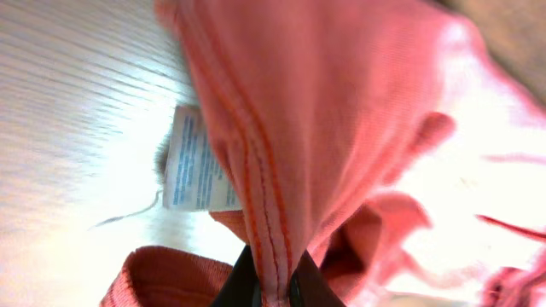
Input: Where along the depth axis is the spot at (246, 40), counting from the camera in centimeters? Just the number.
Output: 13.4
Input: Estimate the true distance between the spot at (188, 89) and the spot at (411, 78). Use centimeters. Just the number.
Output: 13.2
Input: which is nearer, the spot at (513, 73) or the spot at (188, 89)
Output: spot at (188, 89)
